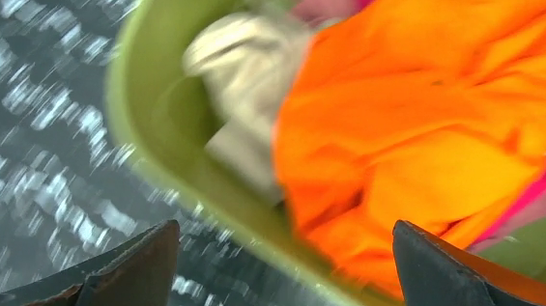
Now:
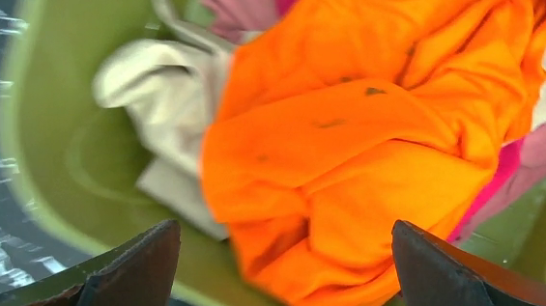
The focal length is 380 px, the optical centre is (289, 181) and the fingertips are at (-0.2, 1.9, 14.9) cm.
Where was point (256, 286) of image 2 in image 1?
[306, 243]
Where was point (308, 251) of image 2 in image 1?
[359, 217]
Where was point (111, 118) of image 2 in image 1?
[190, 84]
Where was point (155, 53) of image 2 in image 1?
[243, 28]
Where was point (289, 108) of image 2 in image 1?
[361, 88]
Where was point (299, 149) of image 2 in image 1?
[366, 125]
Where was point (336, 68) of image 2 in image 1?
[408, 58]
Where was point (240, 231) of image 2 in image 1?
[298, 192]
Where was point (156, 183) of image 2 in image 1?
[226, 144]
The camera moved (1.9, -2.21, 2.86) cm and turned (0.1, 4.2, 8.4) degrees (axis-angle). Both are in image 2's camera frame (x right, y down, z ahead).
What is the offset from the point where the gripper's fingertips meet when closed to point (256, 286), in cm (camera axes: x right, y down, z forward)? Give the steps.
Match in image 1: (306, 243)
Lens distortion: small
Without the rotation = (306, 243) rotated by (-0.1, -4.2, -8.4) degrees = (287, 242)
Disparity in y = 242 - 286 = -44 px
Pixels from centre = 242 - 181 = 61 px
Depth = (focal length × move down - pixels from centre × move ahead) / disparity = (380 × (-2.21) - 61 × 2.86) / (-44) = (-839.8 - 174.46) / (-44) = -1014.26 / (-44) = 23.1 cm
Right of the camera = (x - centre x) × depth / focal length = (256 - 289) × 23.1 / 380 = -2.0 cm
Down from the camera = (y - centre y) × depth / focal length = (286 - 181) × 23.1 / 380 = 6.4 cm
From the fingertips = (right, down, depth) - fingertips = (-2.0, 6.4, 23.1) - (-0.2, 1.9, 14.9) = (-1.8, 4.5, 8.2) cm
Between the fingers? no
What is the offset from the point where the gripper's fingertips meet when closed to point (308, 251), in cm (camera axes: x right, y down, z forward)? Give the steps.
Match in image 1: (359, 217)
Lens distortion: small
Without the rotation = (359, 217) rotated by (-0.1, -4.2, -8.4) degrees = (335, 209)
Disparity in y = 209 - 251 = -42 px
Pixels from centre = 209 - 181 = 28 px
Depth = (focal length × move down - pixels from centre × move ahead) / disparity = (380 × (-2.21) - 28 × 2.86) / (-42) = (-839.8 - 80.08) / (-42) = -919.88 / (-42) = 21.9 cm
Right of the camera = (x - centre x) × depth / focal length = (308 - 289) × 21.9 / 380 = 1.1 cm
Down from the camera = (y - centre y) × depth / focal length = (251 - 181) × 21.9 / 380 = 4.0 cm
From the fingertips = (right, down, depth) - fingertips = (1.1, 4.0, 21.9) - (-0.2, 1.9, 14.9) = (1.3, 2.1, 7.0) cm
Between the fingers? no
